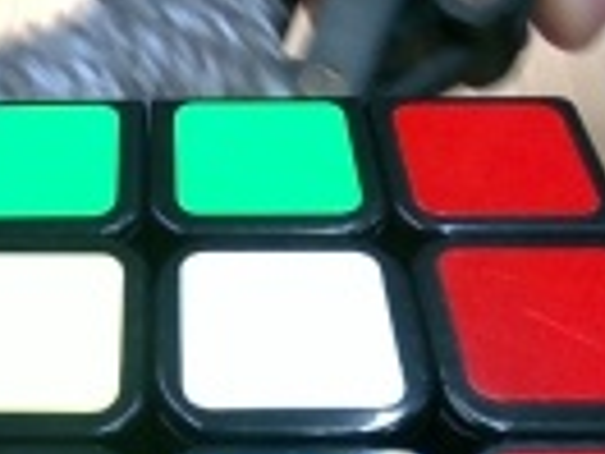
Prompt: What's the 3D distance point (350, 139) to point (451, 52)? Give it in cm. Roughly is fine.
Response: 5 centimetres

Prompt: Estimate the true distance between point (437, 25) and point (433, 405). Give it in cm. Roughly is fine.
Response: 8 centimetres

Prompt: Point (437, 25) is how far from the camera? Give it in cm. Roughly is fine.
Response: 14 centimetres

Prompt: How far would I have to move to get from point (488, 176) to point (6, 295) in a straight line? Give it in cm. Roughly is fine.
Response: 4 centimetres

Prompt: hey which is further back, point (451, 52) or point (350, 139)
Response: point (451, 52)

